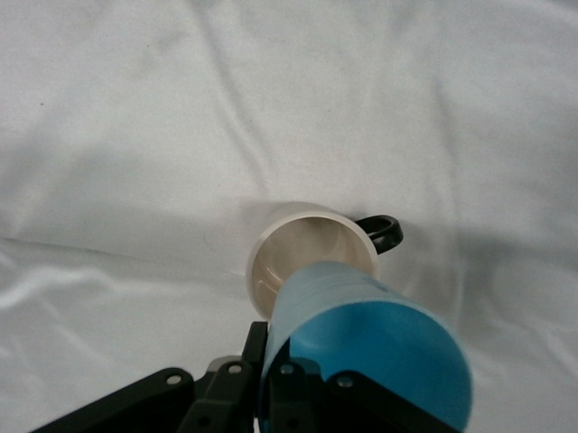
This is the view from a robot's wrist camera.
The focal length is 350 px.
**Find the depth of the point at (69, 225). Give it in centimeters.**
About 31.2 centimeters from the camera.

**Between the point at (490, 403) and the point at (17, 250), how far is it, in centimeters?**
48.9 centimeters or so.

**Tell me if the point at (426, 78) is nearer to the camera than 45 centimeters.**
yes

